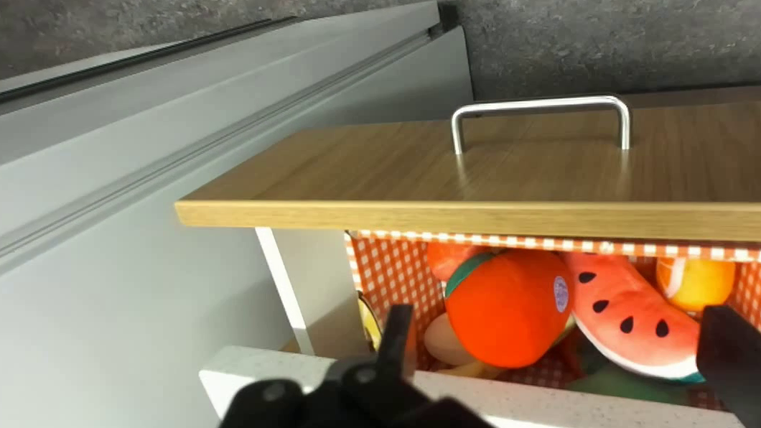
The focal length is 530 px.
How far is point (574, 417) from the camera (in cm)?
27.8
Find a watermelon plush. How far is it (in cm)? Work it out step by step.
Pixel: (642, 333)
Opposite edges: (565, 261), (698, 382)
Span in the image = √((698 − 565)² + (382 − 261)²) = 180 px
Actual span ≈ 10.2 cm
Depth = focal length × actual span / span in the image = 530 × 10.2 / 180 = 30.0 cm
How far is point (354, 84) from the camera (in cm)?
67.7
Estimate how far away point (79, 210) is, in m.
0.362
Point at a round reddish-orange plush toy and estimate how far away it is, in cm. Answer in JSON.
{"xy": [448, 256], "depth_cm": 36.4}
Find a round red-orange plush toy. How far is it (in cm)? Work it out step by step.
Pixel: (509, 286)
Opposite edges: (446, 309), (571, 309)
Span in the image = 571 − 446 = 125 px
Actual span ≈ 7.6 cm
Depth = focal length × actual span / span in the image = 530 × 7.6 / 125 = 32.2 cm
